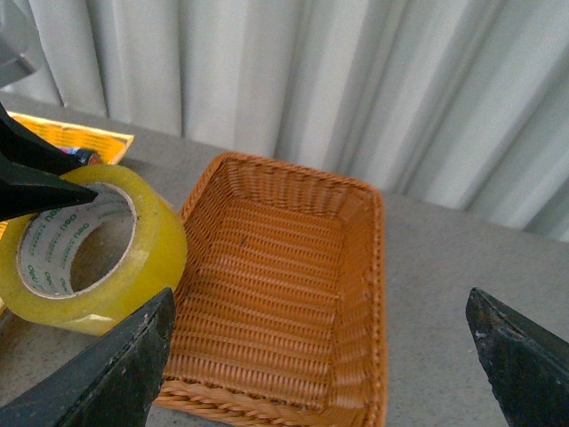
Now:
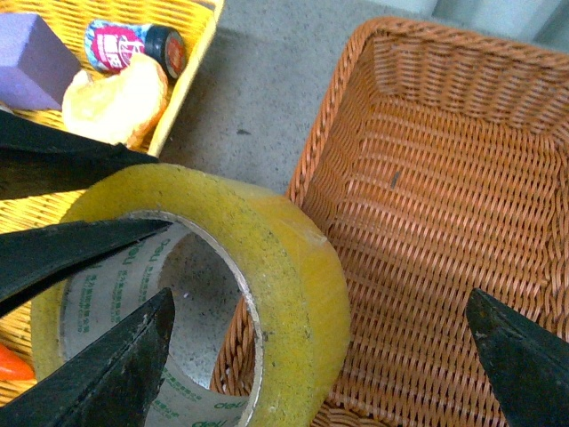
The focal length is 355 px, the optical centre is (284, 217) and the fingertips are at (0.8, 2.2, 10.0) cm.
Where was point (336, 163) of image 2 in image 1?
[202, 227]
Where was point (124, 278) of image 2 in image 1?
[58, 239]
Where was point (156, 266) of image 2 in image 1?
[76, 242]
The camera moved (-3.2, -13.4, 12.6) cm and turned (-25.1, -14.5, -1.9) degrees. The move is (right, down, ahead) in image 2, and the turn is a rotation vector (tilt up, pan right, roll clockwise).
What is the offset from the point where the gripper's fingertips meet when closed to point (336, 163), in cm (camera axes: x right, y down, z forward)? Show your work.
Match in image 1: (202, 227)
Lens distortion: small
Corrected for the turn = (202, 227) rotated by (25.1, 14.5, 1.9) degrees = (294, 62)
Shift in y = 62 - 163 = -101 px
Pixels from centre = 62 - 217 = -155 px
Depth = (focal length · move down - pixels from centre · move ahead) / shift = (355 · (-13.4) - (-155) · 12.6) / (-101) = (-4757 - (-1953)) / (-101) = -2804 / (-101) = 27.8 cm
Right of the camera = (x - centre x) · depth / focal length = (336 - 284) · 27.8 / 355 = 4.1 cm
Down from the camera = (y - centre y) · depth / focal length = (163 - 217) · 27.8 / 355 = -4.2 cm
Offset = (right, down, depth) - fingertips = (4.1, -4.2, 27.8) - (0.8, 2.2, 10.0) = (3.3, -6.4, 17.8) cm
Between the fingers? no
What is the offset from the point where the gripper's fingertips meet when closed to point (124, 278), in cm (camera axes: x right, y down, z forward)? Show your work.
Match in image 1: (58, 239)
Lens distortion: small
Corrected for the turn = (58, 239) rotated by (25.1, 14.5, 1.9) degrees = (161, 77)
Shift in y = 77 - 278 = -201 px
Pixels from centre = 77 - 217 = -140 px
Depth = (focal length · move down - pixels from centre · move ahead) / shift = (355 · (-13.4) - (-140) · 12.6) / (-201) = (-4757 - (-1764)) / (-201) = -2993 / (-201) = 14.9 cm
Right of the camera = (x - centre x) · depth / focal length = (124 - 284) · 14.9 / 355 = -6.7 cm
Down from the camera = (y - centre y) · depth / focal length = (278 - 217) · 14.9 / 355 = 2.6 cm
Offset = (right, down, depth) - fingertips = (-6.7, 2.6, 14.9) - (0.8, 2.2, 10.0) = (-7.5, 0.4, 4.9) cm
Between the fingers? no
